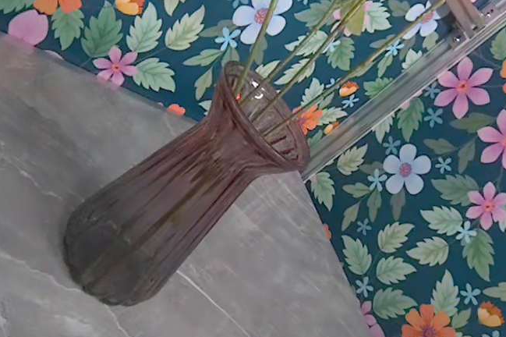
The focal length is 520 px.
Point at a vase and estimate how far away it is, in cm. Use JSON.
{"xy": [137, 228], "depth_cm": 43.3}
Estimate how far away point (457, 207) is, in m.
0.910
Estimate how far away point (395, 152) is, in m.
1.012
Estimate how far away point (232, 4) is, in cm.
69.3
